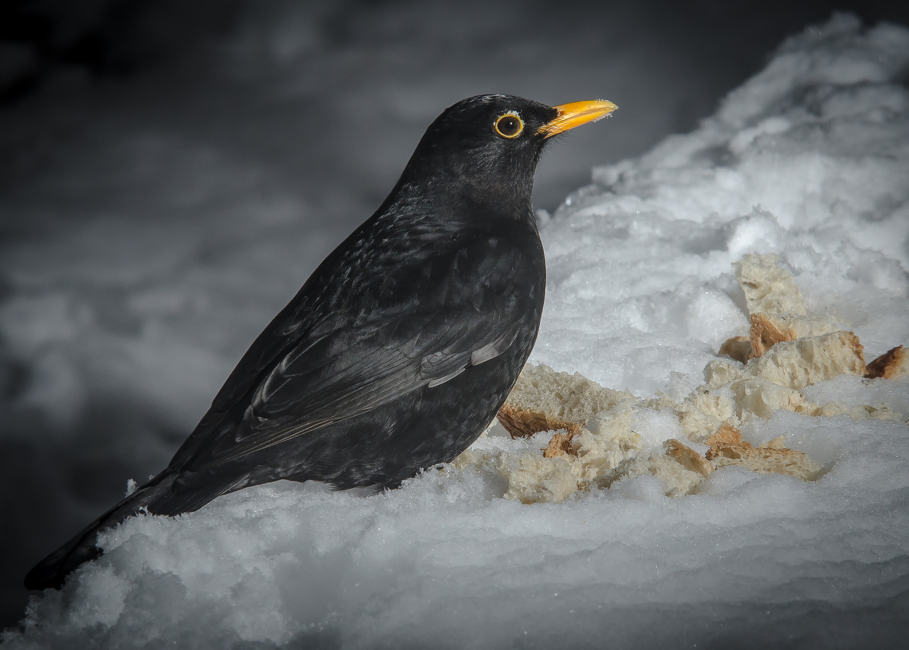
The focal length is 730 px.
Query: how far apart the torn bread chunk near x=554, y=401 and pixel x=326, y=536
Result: 98 millimeters
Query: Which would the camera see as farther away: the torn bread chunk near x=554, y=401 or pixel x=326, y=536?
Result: the torn bread chunk near x=554, y=401
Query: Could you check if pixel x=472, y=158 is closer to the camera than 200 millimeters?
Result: no
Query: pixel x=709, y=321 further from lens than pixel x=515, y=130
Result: yes
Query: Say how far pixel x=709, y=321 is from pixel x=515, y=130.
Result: 130 millimeters
